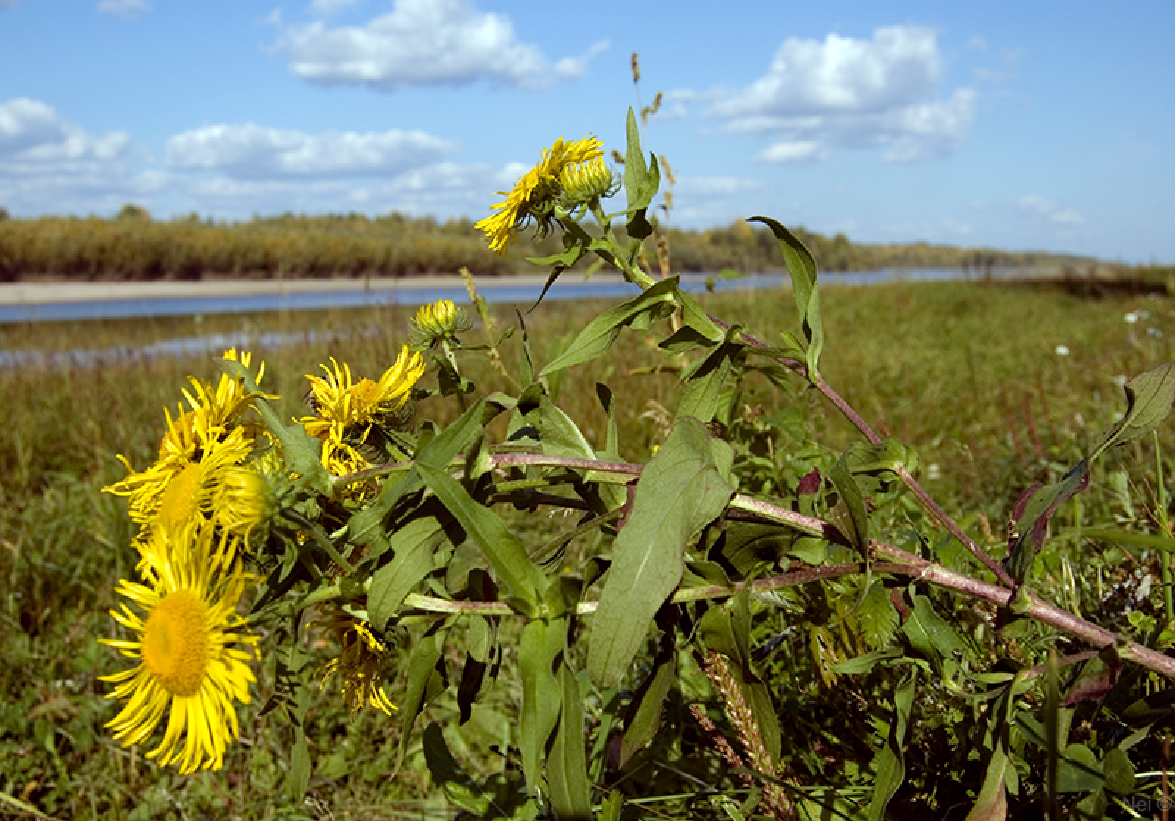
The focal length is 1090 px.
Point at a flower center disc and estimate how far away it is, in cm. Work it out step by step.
Location: (176, 644)
Edge pixels: (176, 591), (176, 695)
Apparent span = 695 − 591 = 104 px
True span ≈ 1.6 cm
Distance = focal length × true span / apparent span = 1090 × 1.6 / 104 = 16.8 cm
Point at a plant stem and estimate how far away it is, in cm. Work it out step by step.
Location: (873, 441)
Edge pixels: (708, 315), (1014, 585)
Apparent span = √((1014 − 708)² + (585 − 315)²) = 408 px
True span ≈ 7.7 cm
Distance = focal length × true span / apparent span = 1090 × 7.7 / 408 = 20.6 cm
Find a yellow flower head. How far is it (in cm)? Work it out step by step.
Location: (184, 654)
Edge pixels: (181, 771), (190, 533)
Apparent span = √((190 − 181)² + (771 − 533)²) = 238 px
True span ≈ 3.8 cm
Distance = focal length × true span / apparent span = 1090 × 3.8 / 238 = 17.4 cm
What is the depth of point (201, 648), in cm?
17.1
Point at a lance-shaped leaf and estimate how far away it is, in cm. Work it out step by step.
Location: (658, 541)
Edge pixels: (597, 682), (705, 432)
Apparent span = √((705 − 597)² + (682 − 432)²) = 272 px
True span ≈ 4.3 cm
Distance = focal length × true span / apparent span = 1090 × 4.3 / 272 = 17.2 cm
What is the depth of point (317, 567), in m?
0.186
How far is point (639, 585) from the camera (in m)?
0.170
